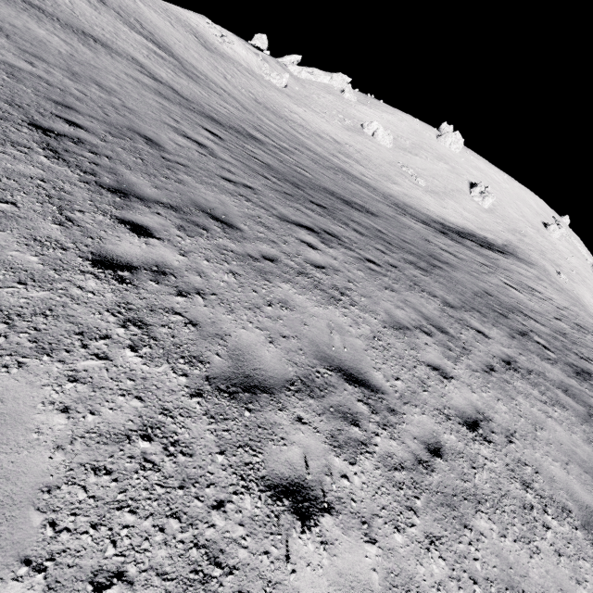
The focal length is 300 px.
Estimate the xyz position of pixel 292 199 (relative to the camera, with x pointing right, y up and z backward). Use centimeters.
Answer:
(-15, 341, -1045)

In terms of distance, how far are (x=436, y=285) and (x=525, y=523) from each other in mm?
7640

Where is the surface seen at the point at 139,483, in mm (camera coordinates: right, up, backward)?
(-1139, -1354, -2150)

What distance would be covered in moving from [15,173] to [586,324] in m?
29.7

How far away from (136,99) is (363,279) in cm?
1079

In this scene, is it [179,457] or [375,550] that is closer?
[179,457]

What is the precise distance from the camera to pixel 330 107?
60.2m

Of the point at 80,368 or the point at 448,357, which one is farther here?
the point at 448,357

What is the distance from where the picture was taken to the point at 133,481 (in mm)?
2143

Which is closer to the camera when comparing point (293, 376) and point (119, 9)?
point (293, 376)

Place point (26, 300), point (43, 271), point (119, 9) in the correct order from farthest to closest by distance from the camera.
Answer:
point (119, 9), point (43, 271), point (26, 300)

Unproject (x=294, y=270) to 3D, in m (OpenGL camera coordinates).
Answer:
(-0.05, 0.53, -5.99)

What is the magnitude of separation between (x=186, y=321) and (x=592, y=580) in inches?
232

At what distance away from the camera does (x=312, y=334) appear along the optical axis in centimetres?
455

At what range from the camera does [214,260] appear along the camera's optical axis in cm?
480

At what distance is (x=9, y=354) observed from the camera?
2.35 metres

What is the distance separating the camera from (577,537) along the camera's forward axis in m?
4.09

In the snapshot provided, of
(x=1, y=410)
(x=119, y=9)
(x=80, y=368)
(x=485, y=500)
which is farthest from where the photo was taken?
(x=119, y=9)

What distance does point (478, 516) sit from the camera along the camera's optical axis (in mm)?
3504

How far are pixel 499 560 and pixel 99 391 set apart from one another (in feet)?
14.5

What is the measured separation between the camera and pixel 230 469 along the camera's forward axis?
2.52m

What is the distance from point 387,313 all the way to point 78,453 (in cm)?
572

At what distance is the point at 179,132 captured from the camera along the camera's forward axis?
10.4 meters
